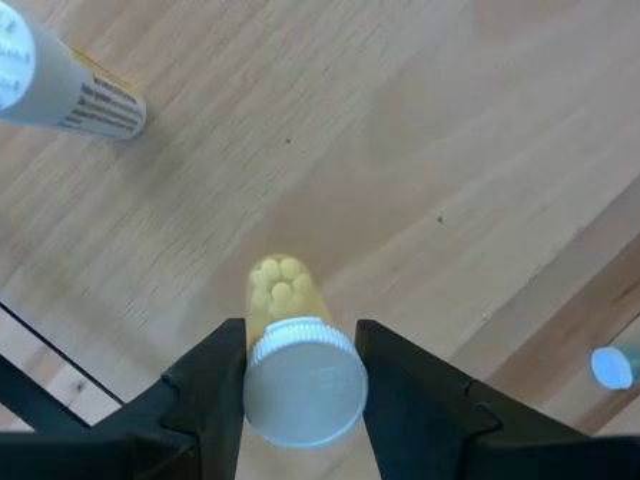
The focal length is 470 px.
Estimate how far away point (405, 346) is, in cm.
9.0
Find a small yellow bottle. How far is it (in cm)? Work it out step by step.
Pixel: (307, 378)
Opposite edges: (248, 349), (356, 352)
Span in the image = sqrt((356 - 248)^2 + (352 - 349)^2) = 108 px
Actual span: about 2.1 cm
Depth = focal length * actual span / span in the image = 470 * 2.1 / 108 = 9.1 cm
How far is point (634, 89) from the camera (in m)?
0.139
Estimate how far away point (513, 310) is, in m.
0.306
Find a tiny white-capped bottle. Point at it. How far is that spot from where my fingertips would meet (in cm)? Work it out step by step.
Where the fingertips would meet: at (309, 342), depth: about 11.0 cm
Tiny white-capped bottle: at (7, 72), depth: about 7.4 cm
Ahead = object depth - fingertip depth = 7.4 - 11.0 = -3.6 cm
Right of the fingertips: about -5.1 cm
Down from the fingertips: about -4.9 cm
Total distance = sqrt(ahead^2 + right^2 + down^2) = sqrt((-3.6)^2 + (-5.1)^2 + (-4.9)^2) = 7.9 cm
